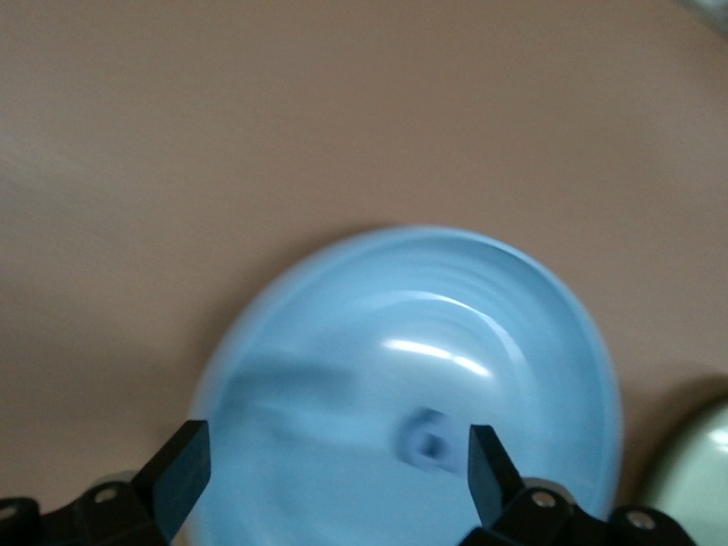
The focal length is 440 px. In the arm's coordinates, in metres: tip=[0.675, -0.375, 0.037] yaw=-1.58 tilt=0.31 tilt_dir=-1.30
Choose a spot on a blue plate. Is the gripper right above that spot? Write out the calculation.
Blue plate: pixel (342, 393)
Where the gripper would land: (321, 416)
Error right in the image ≈ 0.010 m
Error up in the image ≈ 0.010 m
Image right, in the arm's axes = (cos(yaw), sin(yaw)) = (cos(-1.58), sin(-1.58)) = (-0.009, -1.000)
Image up, in the arm's axes = (-sin(yaw), cos(yaw)) = (1.000, -0.009)
Move = error right * image right + error up * image up = 0.010 * (-0.009, -1.000) + 0.010 * (1.000, -0.009) = (0.010, -0.010) m
Target = tip + move = (0.675, -0.375) + (0.010, -0.010) = (0.685, -0.385) m
Length of the move = sqrt(0.010^2 + (-0.010)^2) = 0.014 m
Lined up (within 0.02 m)? 0.014 < 0.02, so yes
